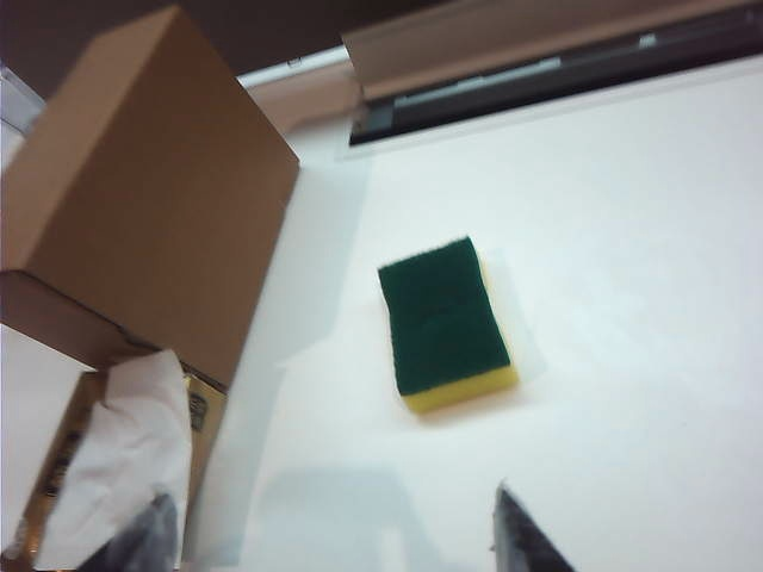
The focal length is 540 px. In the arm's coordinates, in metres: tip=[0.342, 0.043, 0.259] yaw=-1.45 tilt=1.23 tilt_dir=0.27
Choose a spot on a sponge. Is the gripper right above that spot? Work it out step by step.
Sponge: pixel (444, 319)
Spot straight below the gripper: below the image
Gap right in the image ≈ -0.033 m
Gap up in the image ≈ 0.163 m
Image right, in the arm's axes = (cos(yaw), sin(yaw)) = (cos(-1.45), sin(-1.45)) = (0.121, -0.993)
Image up, in the arm's axes = (-sin(yaw), cos(yaw)) = (0.993, 0.121)
Move = gap right × image right + gap up × image up = -0.033 × (0.121, -0.993) + 0.163 × (0.993, 0.121) = (0.158, 0.052) m
Target = tip + move = (0.342, 0.043) + (0.158, 0.052) = (0.500, 0.095) m
Length of the move = √(0.158² + 0.052²) = 0.166 m
Lined up (within 0.02 m)? 0.166 ≥ 0.02, so no
